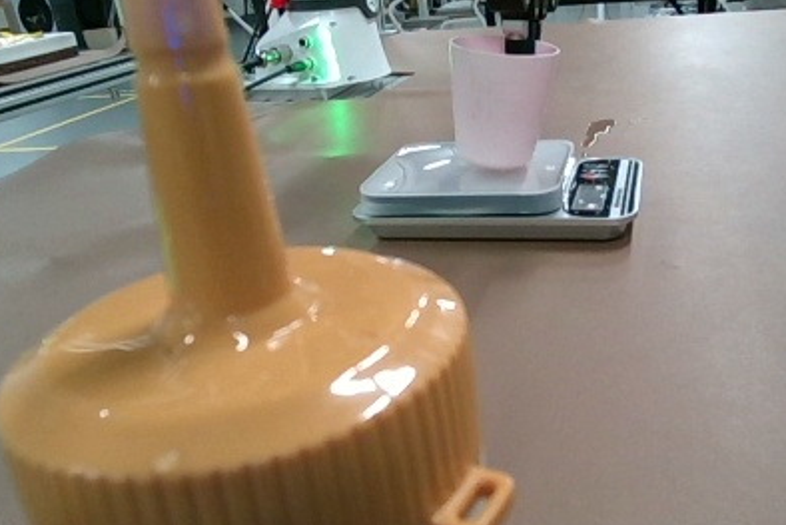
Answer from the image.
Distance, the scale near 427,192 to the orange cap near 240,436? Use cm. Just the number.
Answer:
47.3
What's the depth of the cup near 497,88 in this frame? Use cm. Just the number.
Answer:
53.7
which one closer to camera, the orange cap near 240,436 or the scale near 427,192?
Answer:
orange cap
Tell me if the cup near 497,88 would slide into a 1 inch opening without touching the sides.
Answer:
No.
